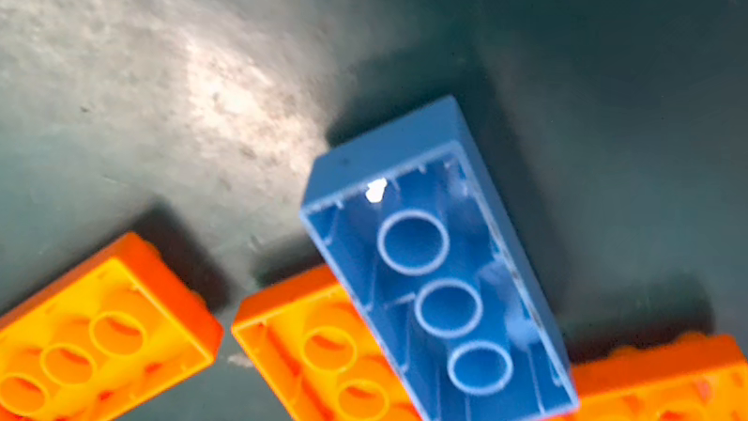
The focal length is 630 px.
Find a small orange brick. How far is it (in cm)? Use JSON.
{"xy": [663, 416], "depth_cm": 15.6}
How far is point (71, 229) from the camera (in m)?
0.15
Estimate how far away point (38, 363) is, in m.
0.15
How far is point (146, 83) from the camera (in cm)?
13.0
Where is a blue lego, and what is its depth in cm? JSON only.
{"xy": [405, 221], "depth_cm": 12.4}
